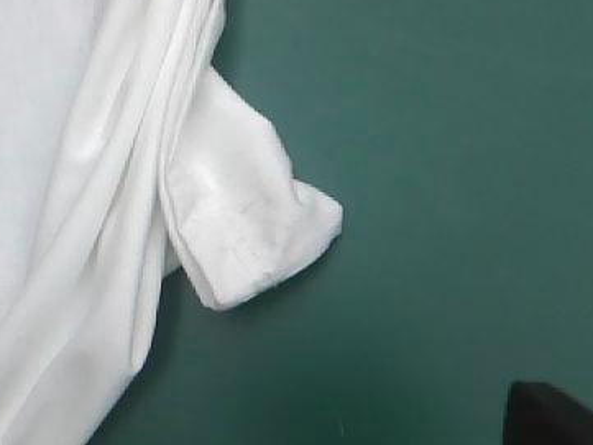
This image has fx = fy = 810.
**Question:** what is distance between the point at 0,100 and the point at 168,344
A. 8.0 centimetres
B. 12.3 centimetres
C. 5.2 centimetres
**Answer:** B.

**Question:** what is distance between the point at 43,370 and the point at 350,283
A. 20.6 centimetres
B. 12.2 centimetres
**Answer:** B.

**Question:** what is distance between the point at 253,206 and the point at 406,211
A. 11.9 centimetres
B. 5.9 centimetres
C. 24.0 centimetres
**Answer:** B.

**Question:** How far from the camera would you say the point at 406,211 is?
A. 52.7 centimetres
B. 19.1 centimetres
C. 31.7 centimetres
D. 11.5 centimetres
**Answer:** C.

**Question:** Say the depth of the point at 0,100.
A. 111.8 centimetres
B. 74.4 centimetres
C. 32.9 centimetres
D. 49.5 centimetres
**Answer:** C.

